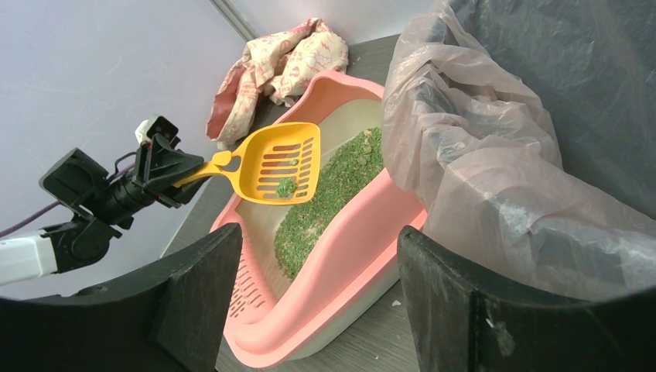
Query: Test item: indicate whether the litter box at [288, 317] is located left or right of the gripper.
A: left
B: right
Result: A: left
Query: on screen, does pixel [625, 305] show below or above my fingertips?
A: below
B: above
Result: A: below
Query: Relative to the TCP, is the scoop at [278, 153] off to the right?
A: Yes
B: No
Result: B: No
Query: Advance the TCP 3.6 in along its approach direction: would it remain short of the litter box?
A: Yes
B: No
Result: B: No
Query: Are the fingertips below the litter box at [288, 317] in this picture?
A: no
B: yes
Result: A: no
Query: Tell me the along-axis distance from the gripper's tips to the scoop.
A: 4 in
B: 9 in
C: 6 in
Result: B: 9 in
